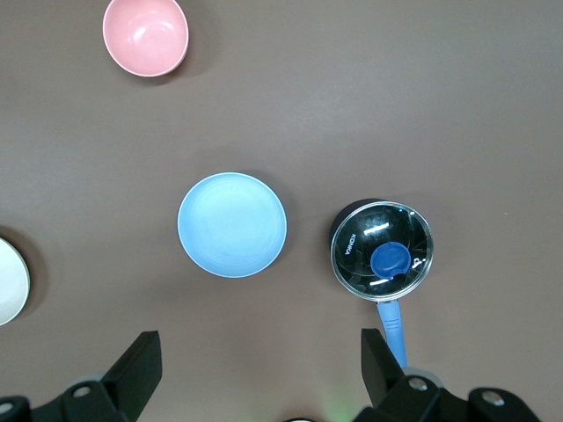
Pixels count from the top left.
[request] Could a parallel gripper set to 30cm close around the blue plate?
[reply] yep
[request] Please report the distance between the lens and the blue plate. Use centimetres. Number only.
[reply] 64.6
